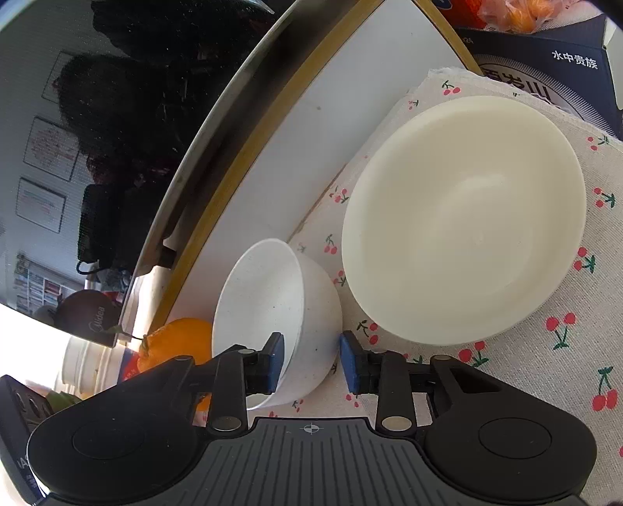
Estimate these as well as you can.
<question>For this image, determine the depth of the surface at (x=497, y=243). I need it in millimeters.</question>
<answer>121</answer>
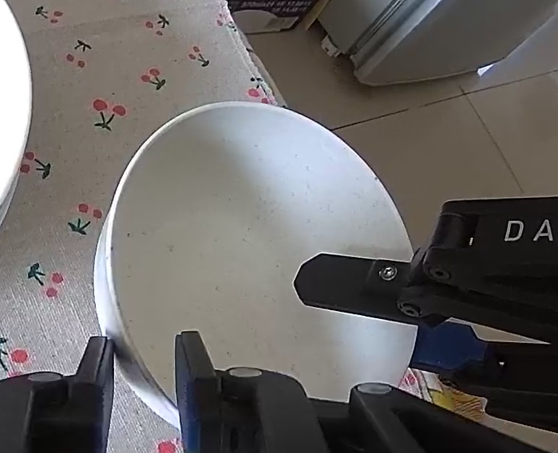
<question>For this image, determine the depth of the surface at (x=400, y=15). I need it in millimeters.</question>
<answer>746</answer>
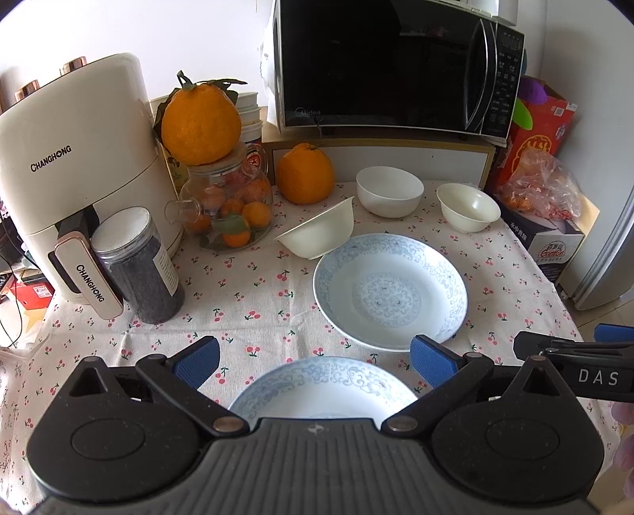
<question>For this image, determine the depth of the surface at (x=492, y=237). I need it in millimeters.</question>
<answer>425</answer>
